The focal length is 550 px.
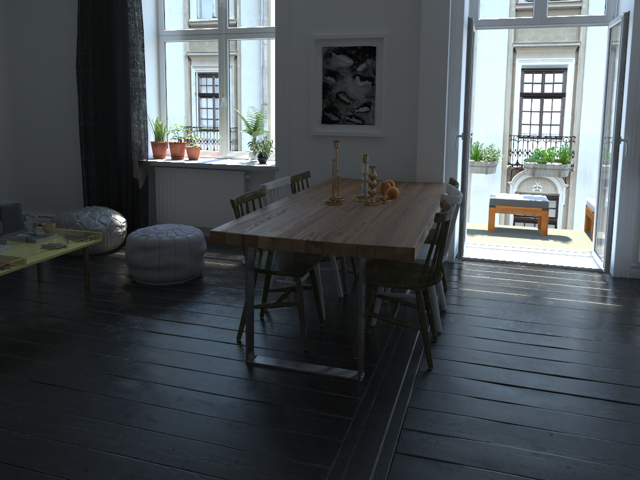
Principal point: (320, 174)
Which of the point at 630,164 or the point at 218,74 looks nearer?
the point at 630,164

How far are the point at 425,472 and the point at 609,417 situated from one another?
0.95 m

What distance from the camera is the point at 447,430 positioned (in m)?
2.29

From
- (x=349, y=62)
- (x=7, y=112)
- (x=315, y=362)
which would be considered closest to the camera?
(x=315, y=362)

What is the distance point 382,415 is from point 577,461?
770mm

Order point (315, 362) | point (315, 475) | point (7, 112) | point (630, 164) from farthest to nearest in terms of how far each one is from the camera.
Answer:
point (7, 112)
point (630, 164)
point (315, 362)
point (315, 475)

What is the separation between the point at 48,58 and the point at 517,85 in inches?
382

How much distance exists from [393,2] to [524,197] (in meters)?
2.67

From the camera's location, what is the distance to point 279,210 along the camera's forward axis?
10.8 feet

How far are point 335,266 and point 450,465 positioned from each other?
185 cm

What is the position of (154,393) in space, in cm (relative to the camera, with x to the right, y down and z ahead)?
(-77, 102, 257)

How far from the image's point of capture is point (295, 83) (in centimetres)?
505

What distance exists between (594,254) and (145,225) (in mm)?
4204

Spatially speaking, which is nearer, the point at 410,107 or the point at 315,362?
the point at 315,362

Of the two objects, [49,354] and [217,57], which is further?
[217,57]

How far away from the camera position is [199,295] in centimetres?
388

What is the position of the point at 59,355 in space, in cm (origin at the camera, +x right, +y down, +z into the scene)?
(-139, 97, 294)

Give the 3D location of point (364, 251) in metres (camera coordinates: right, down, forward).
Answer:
(0.20, 0.35, 2.51)

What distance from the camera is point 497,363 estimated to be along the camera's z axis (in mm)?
2902

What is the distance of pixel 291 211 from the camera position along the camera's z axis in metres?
3.27

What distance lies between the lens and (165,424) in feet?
7.62

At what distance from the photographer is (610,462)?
2.10 metres

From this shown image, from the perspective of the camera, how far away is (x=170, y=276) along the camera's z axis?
409cm
